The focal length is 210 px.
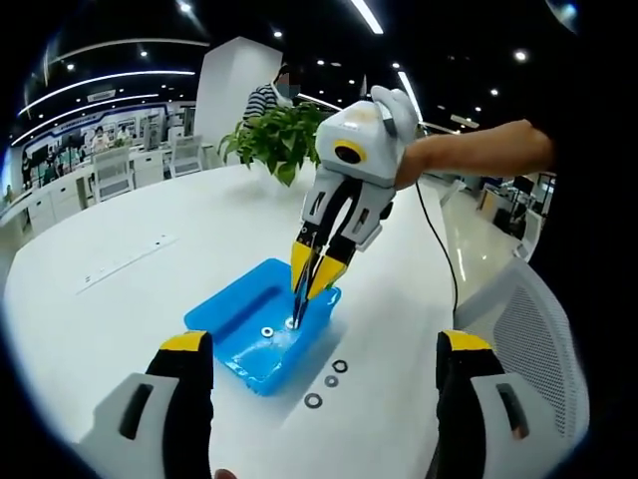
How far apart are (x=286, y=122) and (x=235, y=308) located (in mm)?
581

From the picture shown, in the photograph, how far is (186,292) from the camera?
0.912ft

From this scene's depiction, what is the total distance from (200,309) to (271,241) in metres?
0.26

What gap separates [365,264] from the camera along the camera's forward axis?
0.43 meters

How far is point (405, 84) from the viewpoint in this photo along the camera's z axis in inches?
136.78

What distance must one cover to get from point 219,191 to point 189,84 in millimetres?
4924

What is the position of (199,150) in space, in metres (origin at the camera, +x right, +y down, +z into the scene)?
(-1.671, -1.222, 2.311)

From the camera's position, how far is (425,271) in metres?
0.43

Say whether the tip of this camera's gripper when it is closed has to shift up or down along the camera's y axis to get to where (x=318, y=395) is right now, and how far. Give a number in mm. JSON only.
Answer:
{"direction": "down", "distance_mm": 110}

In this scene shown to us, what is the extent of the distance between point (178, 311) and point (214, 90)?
148.50 inches

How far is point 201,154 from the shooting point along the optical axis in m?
2.35

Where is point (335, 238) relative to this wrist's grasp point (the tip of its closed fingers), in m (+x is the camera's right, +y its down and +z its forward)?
(0.008, -0.061, 0.081)

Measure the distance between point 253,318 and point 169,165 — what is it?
8.800 ft

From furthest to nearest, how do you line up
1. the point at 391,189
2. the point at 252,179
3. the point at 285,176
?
the point at 252,179 → the point at 285,176 → the point at 391,189

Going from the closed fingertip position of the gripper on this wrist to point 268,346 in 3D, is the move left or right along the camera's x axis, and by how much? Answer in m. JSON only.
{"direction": "left", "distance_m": 0.071}

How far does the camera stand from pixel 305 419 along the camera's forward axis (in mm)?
157

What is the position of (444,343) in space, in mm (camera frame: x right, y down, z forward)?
(62, 53, 86)

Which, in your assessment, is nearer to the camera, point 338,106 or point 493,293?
point 493,293

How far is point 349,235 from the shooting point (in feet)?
0.63

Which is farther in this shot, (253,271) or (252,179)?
(252,179)

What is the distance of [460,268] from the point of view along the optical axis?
1966 millimetres

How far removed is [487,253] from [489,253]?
6.3cm

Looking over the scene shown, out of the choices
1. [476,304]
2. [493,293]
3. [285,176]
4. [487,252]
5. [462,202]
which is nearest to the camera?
[493,293]

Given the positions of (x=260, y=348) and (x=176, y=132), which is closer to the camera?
(x=260, y=348)

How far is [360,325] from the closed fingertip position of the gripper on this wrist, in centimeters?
19.0

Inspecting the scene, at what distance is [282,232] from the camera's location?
1.643 ft

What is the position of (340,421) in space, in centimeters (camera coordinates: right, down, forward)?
(1.8, 18.8, 15.8)
